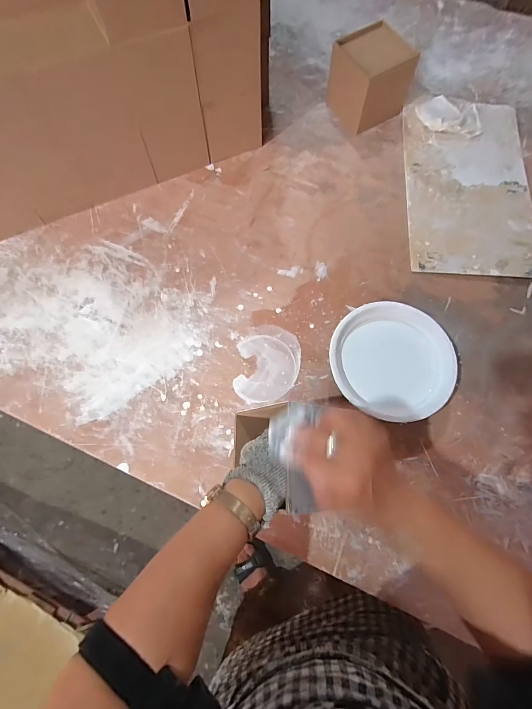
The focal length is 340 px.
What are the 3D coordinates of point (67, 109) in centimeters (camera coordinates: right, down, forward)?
(-28.2, -34.8, 48.1)

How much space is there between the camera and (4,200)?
0.565 meters

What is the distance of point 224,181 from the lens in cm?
64.5

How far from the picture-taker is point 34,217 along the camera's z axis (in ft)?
1.968

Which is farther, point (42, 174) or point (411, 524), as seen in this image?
point (42, 174)

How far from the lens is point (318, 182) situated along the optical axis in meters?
0.645

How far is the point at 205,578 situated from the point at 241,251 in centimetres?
48.1

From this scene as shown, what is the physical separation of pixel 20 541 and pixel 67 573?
0.664 feet

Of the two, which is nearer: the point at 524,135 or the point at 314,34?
the point at 524,135

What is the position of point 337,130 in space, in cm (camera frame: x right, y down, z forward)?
(14.4, -44.9, 67.8)

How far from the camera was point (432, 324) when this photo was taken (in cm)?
49.2

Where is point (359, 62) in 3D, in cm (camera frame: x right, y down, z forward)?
(16.2, -50.8, 58.9)

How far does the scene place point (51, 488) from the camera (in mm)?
1132

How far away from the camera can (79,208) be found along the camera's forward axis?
62.0 cm

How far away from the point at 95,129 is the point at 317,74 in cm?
49.5

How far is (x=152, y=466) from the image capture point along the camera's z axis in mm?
475

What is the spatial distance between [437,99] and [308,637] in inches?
39.14

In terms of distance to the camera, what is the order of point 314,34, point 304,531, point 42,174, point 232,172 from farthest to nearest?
point 314,34, point 232,172, point 42,174, point 304,531

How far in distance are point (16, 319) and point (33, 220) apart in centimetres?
19.3

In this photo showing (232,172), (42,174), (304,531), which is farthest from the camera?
(232,172)

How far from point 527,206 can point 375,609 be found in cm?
74.7

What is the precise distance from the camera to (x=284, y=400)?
508mm

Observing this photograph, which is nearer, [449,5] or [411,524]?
[411,524]
